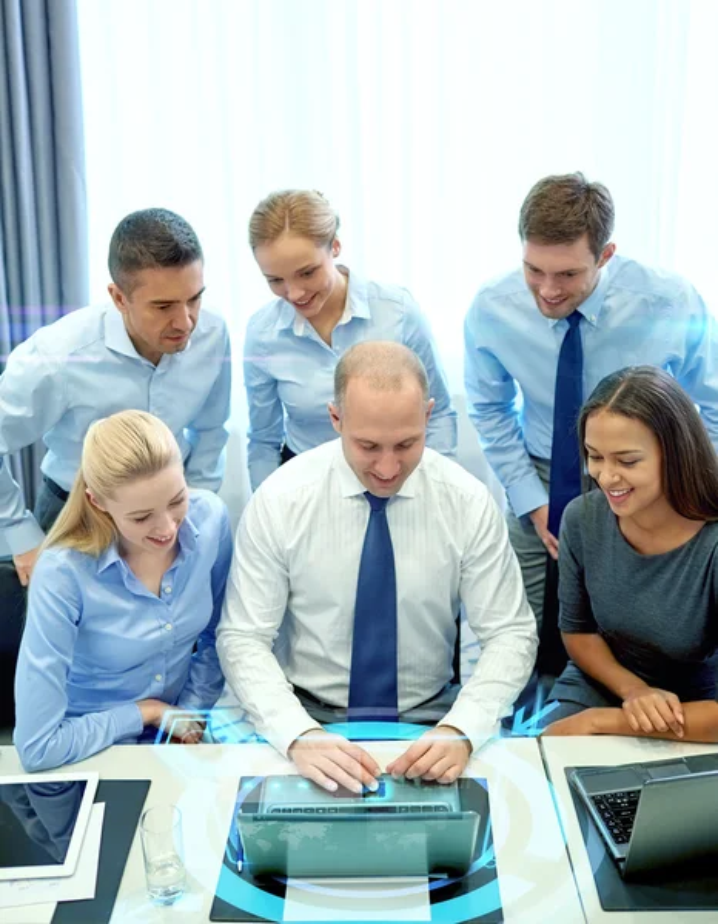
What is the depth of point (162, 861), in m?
1.285
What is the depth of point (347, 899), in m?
1.244
